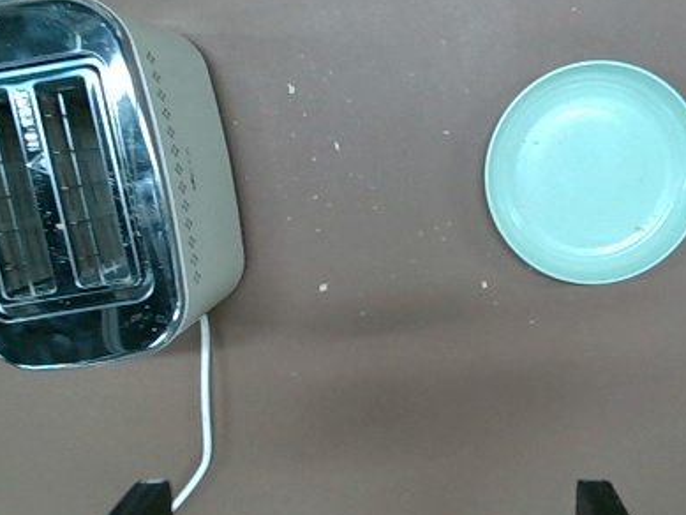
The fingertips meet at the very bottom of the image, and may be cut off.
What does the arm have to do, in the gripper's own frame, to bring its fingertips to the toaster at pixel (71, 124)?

22.8 cm to the left, 11.2 cm up, 31.0 cm forward

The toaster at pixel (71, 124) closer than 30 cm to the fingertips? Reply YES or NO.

NO

